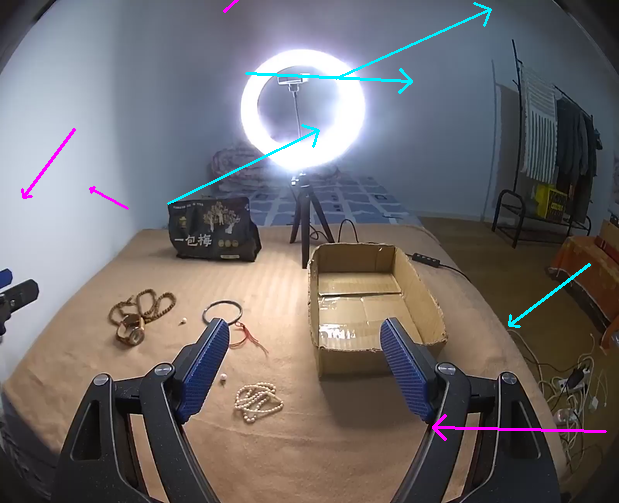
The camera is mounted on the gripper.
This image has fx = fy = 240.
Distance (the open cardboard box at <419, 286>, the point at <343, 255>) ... 169 millimetres.
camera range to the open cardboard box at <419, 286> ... 345 millimetres.
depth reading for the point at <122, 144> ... 550 millimetres.
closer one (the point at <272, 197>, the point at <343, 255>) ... The point at <343, 255>.
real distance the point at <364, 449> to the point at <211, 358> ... 212 millimetres.
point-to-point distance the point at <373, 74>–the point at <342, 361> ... 1833 millimetres.
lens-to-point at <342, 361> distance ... 244 millimetres.
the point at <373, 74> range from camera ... 1291 millimetres.
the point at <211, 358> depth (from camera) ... 88 millimetres.
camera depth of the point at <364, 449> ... 185 millimetres.
